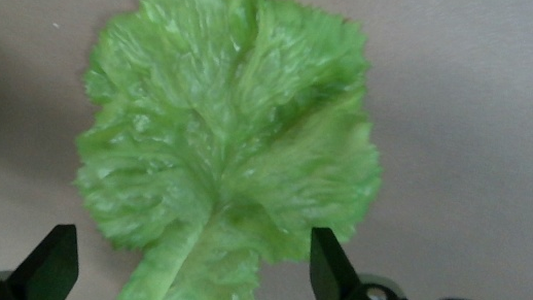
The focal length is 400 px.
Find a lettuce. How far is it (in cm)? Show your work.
Location: (226, 145)
Opposite edges: (83, 166), (369, 133)
Apparent size = sqrt((369 - 83)**2 + (166 - 133)**2) = 288 px
Actual size ~ 11.0 cm
Distance = focal length * actual size / apparent size = 400 * 11.0 / 288 = 15.3 cm
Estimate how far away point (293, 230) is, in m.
0.161
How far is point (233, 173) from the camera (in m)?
0.157
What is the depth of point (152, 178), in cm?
15.4
